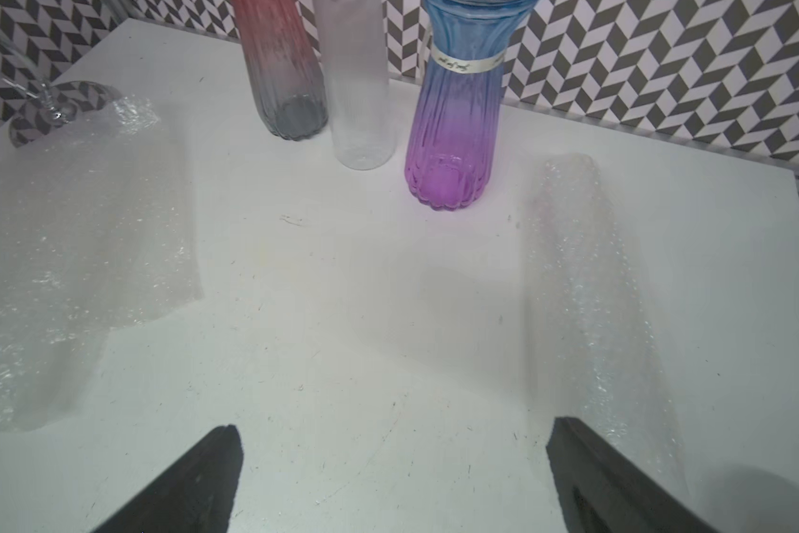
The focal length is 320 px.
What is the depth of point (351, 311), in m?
0.347
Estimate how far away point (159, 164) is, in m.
0.448
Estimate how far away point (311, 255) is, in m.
0.379
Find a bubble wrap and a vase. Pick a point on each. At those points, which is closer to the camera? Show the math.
Bubble wrap: at (593, 356), depth ≈ 25.5 cm
Vase: at (283, 68), depth ≈ 38.4 cm
Depths: 25.5 < 38.4
Closer: bubble wrap
